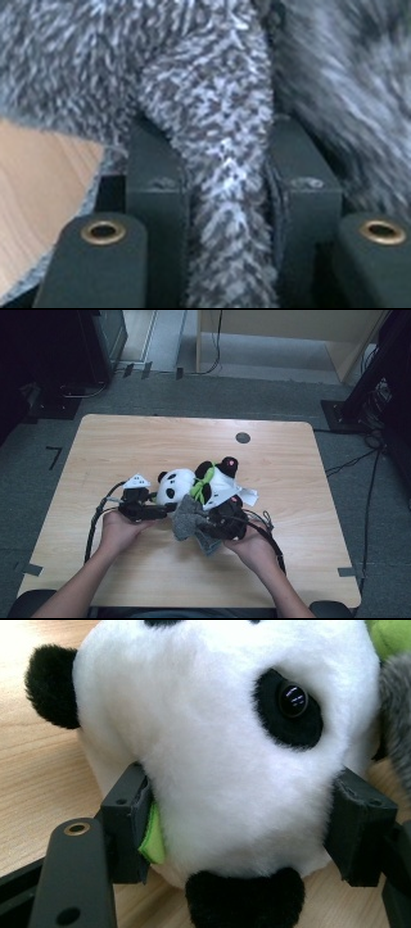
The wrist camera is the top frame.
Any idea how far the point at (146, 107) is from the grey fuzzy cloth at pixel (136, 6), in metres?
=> approximately 0.017 m
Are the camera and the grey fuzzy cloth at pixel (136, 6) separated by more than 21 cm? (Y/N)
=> N
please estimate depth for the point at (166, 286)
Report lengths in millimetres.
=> approximately 78 mm
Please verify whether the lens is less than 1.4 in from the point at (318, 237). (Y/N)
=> N
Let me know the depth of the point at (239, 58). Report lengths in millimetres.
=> approximately 89 mm
